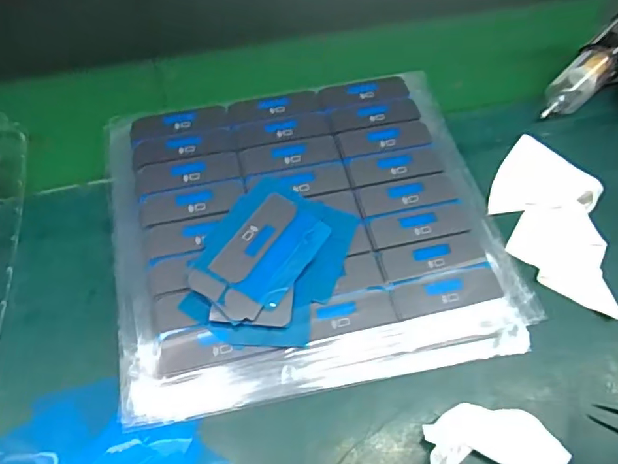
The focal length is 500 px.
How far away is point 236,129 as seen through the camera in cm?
39.2

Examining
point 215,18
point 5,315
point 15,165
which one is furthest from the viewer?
point 215,18

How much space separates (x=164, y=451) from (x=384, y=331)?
0.151m

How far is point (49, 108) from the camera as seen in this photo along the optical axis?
0.412 m

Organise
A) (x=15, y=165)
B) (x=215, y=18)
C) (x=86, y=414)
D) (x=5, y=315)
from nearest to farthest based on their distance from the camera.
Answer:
(x=86, y=414) → (x=5, y=315) → (x=15, y=165) → (x=215, y=18)

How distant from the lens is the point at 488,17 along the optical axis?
53.9 cm

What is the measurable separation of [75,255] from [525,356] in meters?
0.315

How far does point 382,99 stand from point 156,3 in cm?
33.7

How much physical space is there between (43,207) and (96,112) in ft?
0.324

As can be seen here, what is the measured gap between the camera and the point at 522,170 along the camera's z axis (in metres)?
0.406

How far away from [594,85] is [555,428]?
0.921 ft

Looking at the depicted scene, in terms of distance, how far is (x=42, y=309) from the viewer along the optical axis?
13.15 inches

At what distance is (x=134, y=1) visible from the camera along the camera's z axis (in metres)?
0.592

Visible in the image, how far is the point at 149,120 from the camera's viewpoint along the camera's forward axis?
39.8 centimetres

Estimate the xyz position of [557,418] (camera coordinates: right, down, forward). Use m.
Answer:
(0.157, 0.118, 0.316)

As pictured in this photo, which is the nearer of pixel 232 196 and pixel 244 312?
pixel 244 312

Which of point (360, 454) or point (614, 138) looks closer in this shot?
point (360, 454)

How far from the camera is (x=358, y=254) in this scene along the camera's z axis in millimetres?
343

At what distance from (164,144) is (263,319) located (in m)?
0.162

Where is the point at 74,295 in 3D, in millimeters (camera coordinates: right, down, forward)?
(-160, 44, 341)

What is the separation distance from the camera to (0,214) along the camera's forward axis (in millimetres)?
358

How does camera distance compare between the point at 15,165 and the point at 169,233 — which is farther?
the point at 15,165

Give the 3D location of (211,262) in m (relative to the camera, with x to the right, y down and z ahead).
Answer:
(-0.063, 0.020, 0.321)
